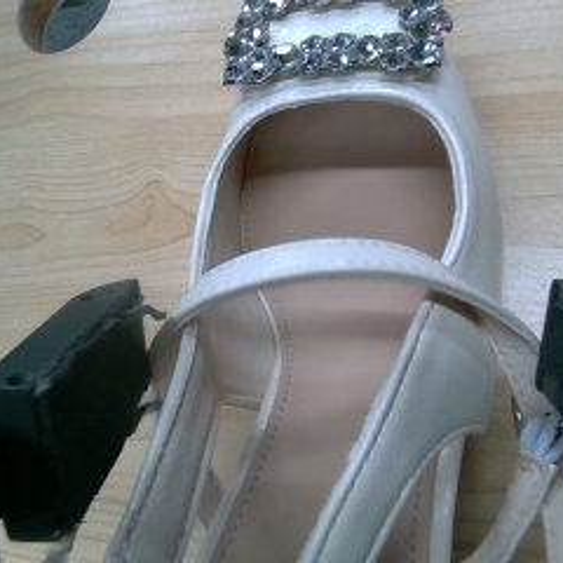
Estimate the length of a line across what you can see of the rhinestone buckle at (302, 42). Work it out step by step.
Real size ≈ 5.4 cm
Opposite edges: (226, 42), (442, 42)
Apparent size = 442 - 226 = 216 px
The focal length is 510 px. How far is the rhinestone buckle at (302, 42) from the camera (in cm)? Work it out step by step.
Depth = focal length * real size / apparent size = 510 * 5.4 / 216 = 12.8 cm
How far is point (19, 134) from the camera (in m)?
0.21
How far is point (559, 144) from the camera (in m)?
0.15
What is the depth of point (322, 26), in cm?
12.7
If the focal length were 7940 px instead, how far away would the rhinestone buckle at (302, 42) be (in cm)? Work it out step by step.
Depth = focal length * real size / apparent size = 7940 * 5.4 / 216 = 198.5 cm
